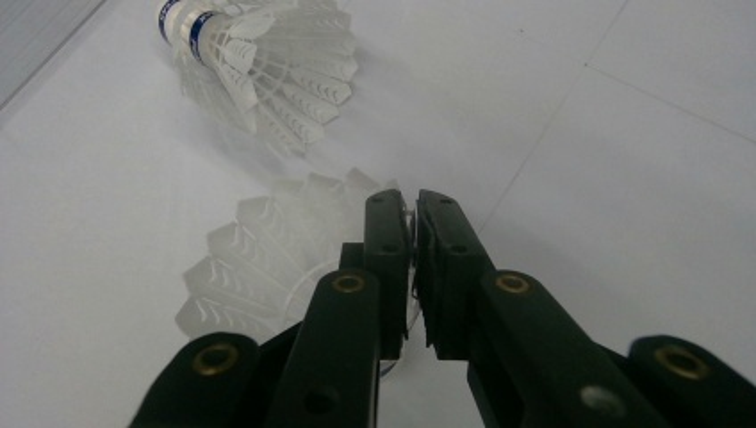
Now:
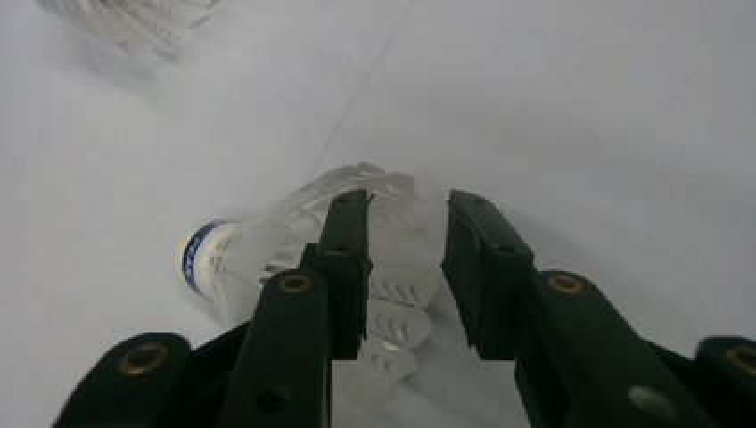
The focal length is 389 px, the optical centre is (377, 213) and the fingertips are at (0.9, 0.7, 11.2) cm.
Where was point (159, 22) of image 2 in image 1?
[291, 114]
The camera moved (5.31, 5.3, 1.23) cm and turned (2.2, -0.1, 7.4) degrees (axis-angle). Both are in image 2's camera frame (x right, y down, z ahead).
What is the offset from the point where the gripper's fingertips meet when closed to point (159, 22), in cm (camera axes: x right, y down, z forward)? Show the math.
In image 1: (291, 114)
Lens distortion: small
Without the rotation = (291, 114) rotated by (-2.2, 0.1, -7.4) degrees = (281, 141)
Parallax in x = 281 - 159 = 122 px
Pixels from centre = 281 - 377 = -96 px
Depth = (focal length · move right - pixels from centre · move ahead) / parallax = (389 · 5.31 - (-96) · 1.23) / 122 = (2065.59 - (-118.08)) / 122 = 2183.67 / 122 = 17.9 cm
Right of the camera ≈ -10.1 cm
Down from the camera ≈ -8.9 cm
Offset = (right, down, depth) - fingertips = (-10.1, -8.9, 17.9) - (0.9, 0.7, 11.2) = (-11.0, -9.6, 6.7) cm
Between the fingers? no
